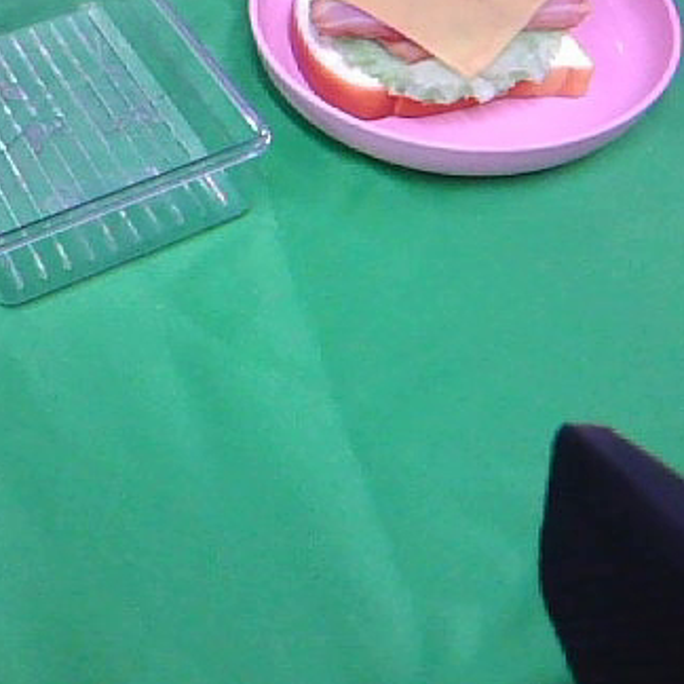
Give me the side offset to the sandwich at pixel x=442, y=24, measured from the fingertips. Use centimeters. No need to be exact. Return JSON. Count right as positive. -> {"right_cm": 11}
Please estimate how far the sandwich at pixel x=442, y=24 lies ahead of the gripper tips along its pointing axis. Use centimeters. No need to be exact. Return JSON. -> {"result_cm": 40}
